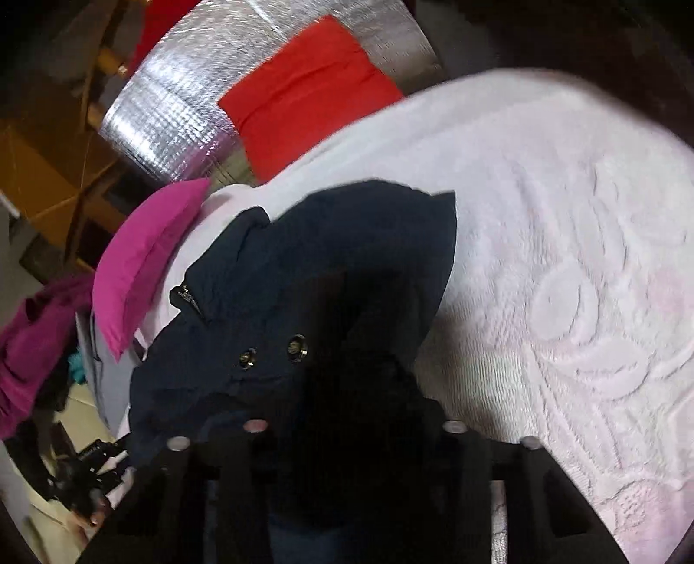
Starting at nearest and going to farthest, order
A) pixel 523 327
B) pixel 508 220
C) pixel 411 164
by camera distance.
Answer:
pixel 523 327, pixel 508 220, pixel 411 164

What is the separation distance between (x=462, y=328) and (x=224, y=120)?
85.0cm

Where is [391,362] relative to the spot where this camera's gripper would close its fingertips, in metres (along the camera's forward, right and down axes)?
(-0.012, 0.017, -0.011)

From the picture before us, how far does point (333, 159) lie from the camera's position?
0.353 metres

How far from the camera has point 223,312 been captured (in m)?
0.243

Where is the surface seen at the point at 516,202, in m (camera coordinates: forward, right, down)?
(0.149, 0.115, -0.071)

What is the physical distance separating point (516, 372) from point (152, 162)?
1.042m

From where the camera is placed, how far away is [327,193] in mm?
201

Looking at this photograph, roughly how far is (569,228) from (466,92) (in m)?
0.311

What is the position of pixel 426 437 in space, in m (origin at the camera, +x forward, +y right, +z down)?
(0.077, 0.025, 0.043)

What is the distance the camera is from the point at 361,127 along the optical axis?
37.2 cm

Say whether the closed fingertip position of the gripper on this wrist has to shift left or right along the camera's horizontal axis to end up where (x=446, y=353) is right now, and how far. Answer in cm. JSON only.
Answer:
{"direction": "right", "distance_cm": 5.1}

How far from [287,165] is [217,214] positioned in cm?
17.6

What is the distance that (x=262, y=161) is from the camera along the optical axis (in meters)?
0.517

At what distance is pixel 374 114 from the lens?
0.385 metres

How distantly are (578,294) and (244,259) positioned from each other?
267 millimetres

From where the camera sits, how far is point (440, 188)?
196 millimetres

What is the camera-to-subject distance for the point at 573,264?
0.110 metres

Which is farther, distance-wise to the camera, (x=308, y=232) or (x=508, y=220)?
(x=308, y=232)

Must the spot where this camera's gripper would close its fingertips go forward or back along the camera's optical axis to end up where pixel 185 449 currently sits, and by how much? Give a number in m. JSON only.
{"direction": "back", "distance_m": 0.067}

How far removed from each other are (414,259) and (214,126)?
0.823 metres

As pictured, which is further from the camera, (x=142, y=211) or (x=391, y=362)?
(x=142, y=211)

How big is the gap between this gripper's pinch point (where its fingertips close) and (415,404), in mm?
42

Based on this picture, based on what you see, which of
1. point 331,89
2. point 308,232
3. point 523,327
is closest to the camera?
point 523,327

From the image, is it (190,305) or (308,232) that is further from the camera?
(190,305)

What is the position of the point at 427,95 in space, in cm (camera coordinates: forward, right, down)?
(32.9, 12.8, -34.8)

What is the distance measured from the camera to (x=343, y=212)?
0.187 metres
